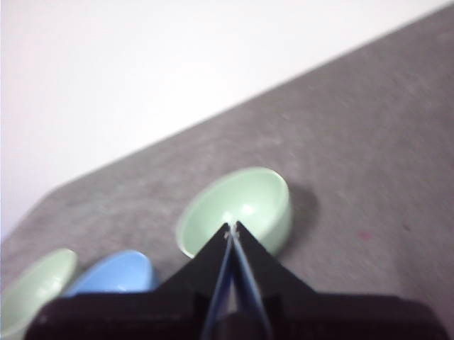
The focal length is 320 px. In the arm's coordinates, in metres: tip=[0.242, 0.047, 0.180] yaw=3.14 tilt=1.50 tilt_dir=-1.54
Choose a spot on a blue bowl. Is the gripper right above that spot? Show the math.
Blue bowl: at (113, 273)
Where the gripper would land: below the picture
Error right in the picture ≈ -0.223 m
Error up in the picture ≈ 0.197 m
Picture right, in the arm's axes = (cos(yaw), sin(yaw)) = (cos(3.14), sin(3.14)) = (-1.000, 0.002)
Picture up, in the arm's axes = (-sin(yaw), cos(yaw)) = (-0.002, -1.000)
Move = error right × picture right + error up × picture up = -0.223 × (-1.000, 0.002) + 0.197 × (-0.002, -1.000) = (0.223, -0.197) m
New position = tip + move = (0.242, 0.047) + (0.223, -0.197) = (0.465, -0.150) m
Distance to move = √(0.223² + (-0.197)²) = 0.298 m
Lined up (within 0.02 m)? 0.298 ≥ 0.02, so no
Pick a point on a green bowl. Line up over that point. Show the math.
Green bowl: at (238, 210)
Where the gripper would land: below the picture
Error right in the picture ≈ -0.055 m
Error up in the picture ≈ 0.244 m
Picture right, in the arm's axes = (cos(yaw), sin(yaw)) = (cos(3.14), sin(3.14)) = (-1.000, 0.002)
Picture up, in the arm's axes = (-sin(yaw), cos(yaw)) = (-0.002, -1.000)
Move = error right × picture right + error up × picture up = -0.055 × (-1.000, 0.002) + 0.244 × (-0.002, -1.000) = (0.055, -0.244) m
New position = tip + move = (0.242, 0.047) + (0.055, -0.244) = (0.297, -0.197) m
Distance to move = √(0.055² + (-0.244)²) = 0.250 m
Lined up before moving (within 0.02 m)? 0.250 ≥ 0.02, so no
